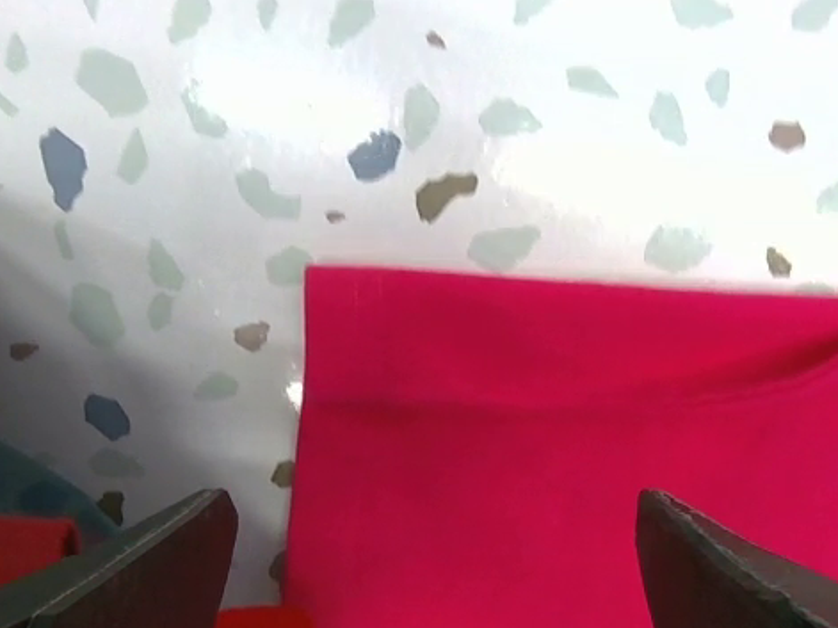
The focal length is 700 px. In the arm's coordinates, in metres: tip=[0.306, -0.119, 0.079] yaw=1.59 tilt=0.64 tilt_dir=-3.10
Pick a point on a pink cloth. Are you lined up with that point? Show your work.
Pink cloth: at (488, 420)
Going straight down, the gripper lands at: (443, 427)
Gap right in the picture ≈ 0.014 m
Gap up in the picture ≈ 0.003 m
Picture right, in the arm's axes = (cos(yaw), sin(yaw)) = (cos(1.59), sin(1.59)) = (-0.019, 1.000)
Picture up, in the arm's axes = (-sin(yaw), cos(yaw)) = (-1.000, -0.019)
Move = gap right · picture right + gap up · picture up = 0.014 · (-0.019, 1.000) + 0.003 · (-1.000, -0.019) = (-0.003, 0.014) m
New position = tip + move = (0.306, -0.119) + (-0.003, 0.014) = (0.303, -0.105) m
Length of the move = √((-0.003)² + 0.014²) = 0.014 m
Lined up (within 0.02 m)? 0.014 < 0.02, so yes
